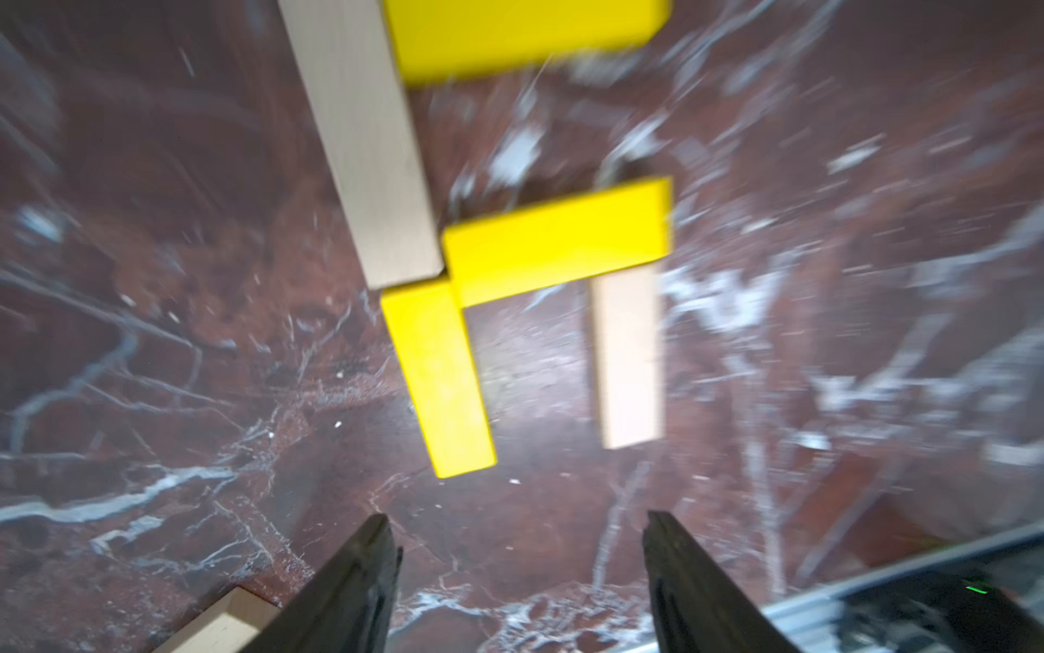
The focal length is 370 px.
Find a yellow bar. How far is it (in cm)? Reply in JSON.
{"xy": [451, 37], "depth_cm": 12.0}
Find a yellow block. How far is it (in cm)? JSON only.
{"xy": [422, 314], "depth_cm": 15.1}
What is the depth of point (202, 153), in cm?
13.2
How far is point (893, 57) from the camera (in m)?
0.159
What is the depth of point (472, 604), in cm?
24.1
